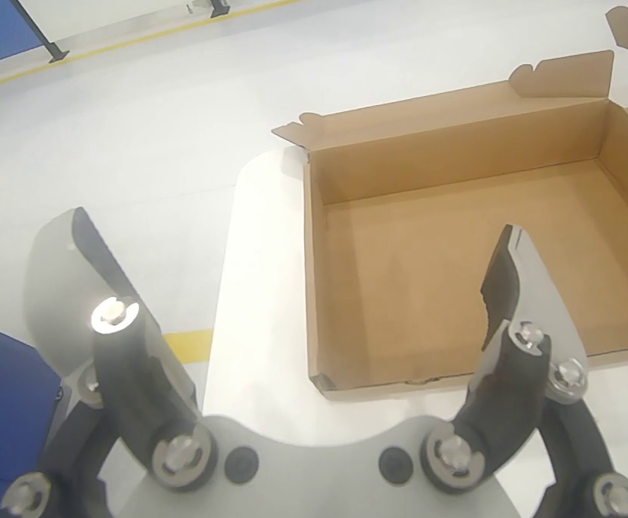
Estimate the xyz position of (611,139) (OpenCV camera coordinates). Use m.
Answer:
(0.299, -0.117, 0.334)

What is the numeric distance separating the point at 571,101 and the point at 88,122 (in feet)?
8.329

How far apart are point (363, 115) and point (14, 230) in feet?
6.285

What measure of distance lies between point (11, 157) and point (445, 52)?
2.596 meters

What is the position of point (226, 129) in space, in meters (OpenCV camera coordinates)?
(-0.444, -0.652, 1.791)

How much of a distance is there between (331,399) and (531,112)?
0.329m

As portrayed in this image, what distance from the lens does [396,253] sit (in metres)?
0.362

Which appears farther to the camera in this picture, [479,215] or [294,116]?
[294,116]

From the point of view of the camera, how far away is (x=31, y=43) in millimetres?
2789

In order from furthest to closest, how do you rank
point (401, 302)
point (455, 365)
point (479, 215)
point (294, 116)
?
point (294, 116)
point (479, 215)
point (401, 302)
point (455, 365)

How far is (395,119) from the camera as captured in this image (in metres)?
0.532

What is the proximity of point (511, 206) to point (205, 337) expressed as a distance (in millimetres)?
1075

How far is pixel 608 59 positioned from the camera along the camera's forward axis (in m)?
0.328

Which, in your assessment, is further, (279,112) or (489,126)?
(279,112)

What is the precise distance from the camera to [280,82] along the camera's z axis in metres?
1.908

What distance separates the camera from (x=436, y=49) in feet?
5.793

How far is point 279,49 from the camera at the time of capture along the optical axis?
6.988 feet

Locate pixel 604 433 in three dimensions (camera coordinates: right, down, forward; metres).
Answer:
(0.202, 0.123, 0.251)

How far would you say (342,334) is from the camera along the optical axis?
12.92 inches

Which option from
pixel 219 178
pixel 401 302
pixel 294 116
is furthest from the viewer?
pixel 294 116

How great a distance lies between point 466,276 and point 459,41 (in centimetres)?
193.9

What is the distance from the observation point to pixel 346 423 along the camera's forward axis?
0.298m

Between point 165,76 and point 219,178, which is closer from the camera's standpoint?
point 219,178
